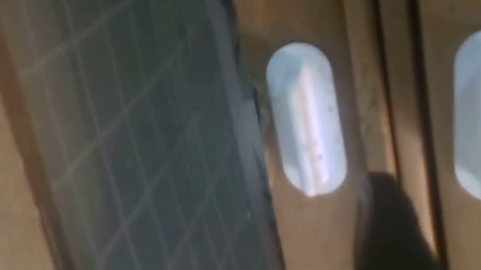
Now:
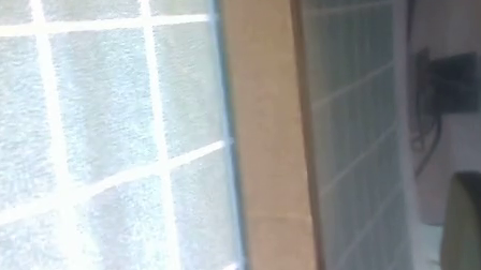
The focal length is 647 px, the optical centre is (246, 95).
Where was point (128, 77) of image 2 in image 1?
out of view
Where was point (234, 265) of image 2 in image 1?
out of view
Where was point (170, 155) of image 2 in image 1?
out of view
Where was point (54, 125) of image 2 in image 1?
out of view
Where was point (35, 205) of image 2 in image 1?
out of view
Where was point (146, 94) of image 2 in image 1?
out of view
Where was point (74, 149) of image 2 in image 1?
out of view
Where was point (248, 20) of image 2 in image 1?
out of view
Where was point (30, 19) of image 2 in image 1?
out of view
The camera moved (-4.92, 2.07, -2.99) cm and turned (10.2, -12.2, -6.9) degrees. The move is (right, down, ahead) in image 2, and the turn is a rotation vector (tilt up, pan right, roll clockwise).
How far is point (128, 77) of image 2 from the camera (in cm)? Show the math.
Same point in image 1: out of view, so can't triangulate
Estimated depth ≈ 20.2 cm
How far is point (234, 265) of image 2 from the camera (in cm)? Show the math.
Same point in image 1: out of view, so can't triangulate
Estimated depth ≈ 24.2 cm
